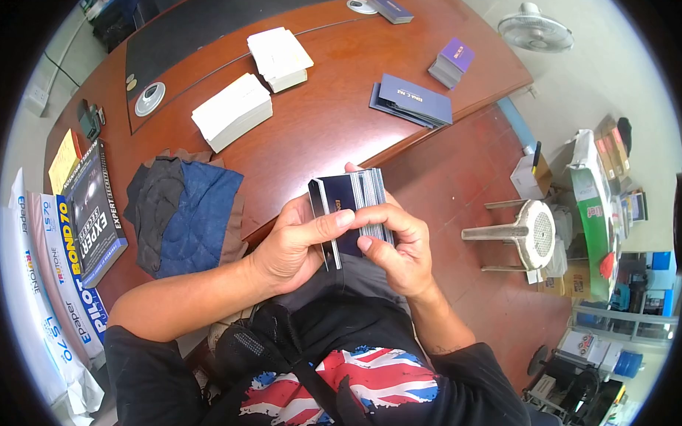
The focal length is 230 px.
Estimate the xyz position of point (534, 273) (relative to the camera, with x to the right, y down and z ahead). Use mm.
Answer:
(1404, 424, 1152)

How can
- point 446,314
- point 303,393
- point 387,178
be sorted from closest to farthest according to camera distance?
point 303,393 < point 446,314 < point 387,178

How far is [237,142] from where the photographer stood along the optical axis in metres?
0.261

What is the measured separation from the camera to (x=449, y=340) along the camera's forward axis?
0.909 feet

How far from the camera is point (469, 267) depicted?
1140 millimetres

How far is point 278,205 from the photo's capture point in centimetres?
26.2

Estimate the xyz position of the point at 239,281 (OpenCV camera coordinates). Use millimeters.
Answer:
(-102, 68, 205)

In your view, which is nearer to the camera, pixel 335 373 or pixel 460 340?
pixel 335 373

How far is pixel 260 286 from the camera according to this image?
0.697 ft

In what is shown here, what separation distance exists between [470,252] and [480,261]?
0.104 meters

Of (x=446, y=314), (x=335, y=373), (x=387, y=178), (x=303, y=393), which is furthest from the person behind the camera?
(x=387, y=178)

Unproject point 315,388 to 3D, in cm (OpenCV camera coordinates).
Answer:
(-3.0, 19.0, 19.1)

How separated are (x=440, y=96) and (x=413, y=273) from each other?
0.883 ft

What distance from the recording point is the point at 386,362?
234 mm

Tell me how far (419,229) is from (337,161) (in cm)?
13.2

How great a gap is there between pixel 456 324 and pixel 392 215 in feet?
0.699

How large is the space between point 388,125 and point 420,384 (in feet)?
1.084

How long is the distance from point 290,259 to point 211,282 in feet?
0.306

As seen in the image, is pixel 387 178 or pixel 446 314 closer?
pixel 446 314

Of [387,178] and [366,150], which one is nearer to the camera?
[366,150]

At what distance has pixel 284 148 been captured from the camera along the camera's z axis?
0.271m

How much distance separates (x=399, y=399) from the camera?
16.7cm

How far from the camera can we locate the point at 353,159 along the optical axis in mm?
284
